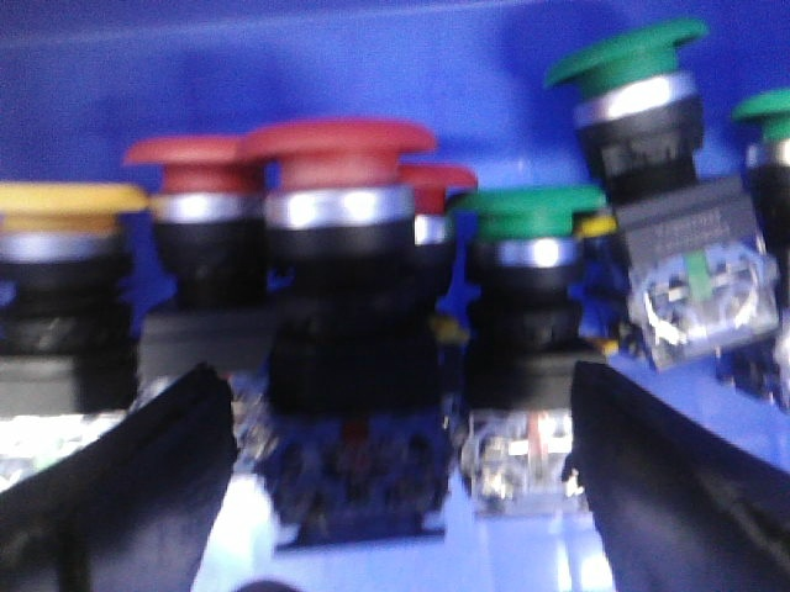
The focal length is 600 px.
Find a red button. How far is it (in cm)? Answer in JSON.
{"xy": [201, 163], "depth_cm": 12.9}
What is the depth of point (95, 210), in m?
0.129
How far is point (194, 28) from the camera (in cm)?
15.3
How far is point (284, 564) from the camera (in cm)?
16.4
